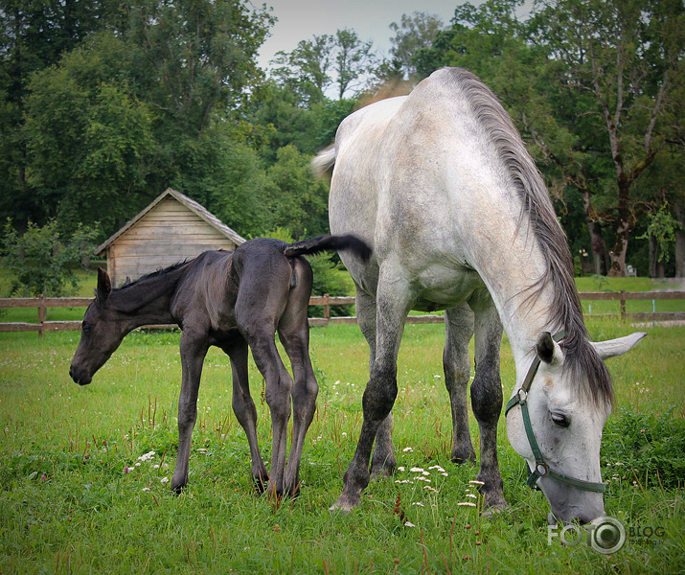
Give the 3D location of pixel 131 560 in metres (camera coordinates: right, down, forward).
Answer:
(-1.12, 1.44, 3.23)

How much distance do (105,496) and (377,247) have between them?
8.20ft

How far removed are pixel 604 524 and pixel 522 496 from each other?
1.26 meters

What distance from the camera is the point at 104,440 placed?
17.9 ft

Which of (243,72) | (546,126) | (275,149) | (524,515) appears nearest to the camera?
(524,515)

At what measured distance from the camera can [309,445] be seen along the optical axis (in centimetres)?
541

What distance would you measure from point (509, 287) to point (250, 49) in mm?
30761

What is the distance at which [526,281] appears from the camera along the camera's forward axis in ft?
10.5

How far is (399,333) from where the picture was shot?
163 inches

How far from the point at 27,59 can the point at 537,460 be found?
32.5 meters

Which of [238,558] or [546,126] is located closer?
[238,558]

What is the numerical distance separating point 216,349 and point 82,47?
21.3 meters

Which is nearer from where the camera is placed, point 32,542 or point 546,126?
point 32,542

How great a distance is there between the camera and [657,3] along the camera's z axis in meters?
29.9

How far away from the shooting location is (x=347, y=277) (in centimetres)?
2239

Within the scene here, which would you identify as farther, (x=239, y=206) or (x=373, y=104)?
(x=239, y=206)

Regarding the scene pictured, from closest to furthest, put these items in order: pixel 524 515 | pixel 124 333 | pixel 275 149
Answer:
pixel 524 515, pixel 124 333, pixel 275 149

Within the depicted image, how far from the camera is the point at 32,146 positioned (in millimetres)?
25203

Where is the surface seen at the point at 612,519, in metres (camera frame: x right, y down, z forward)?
(1.30, 1.12, 2.93)

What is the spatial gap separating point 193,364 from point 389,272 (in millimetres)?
1635

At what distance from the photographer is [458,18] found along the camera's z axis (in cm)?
4334

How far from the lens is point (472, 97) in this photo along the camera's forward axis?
3.98m

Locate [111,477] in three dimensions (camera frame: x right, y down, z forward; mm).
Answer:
(-1766, 1455, 4668)
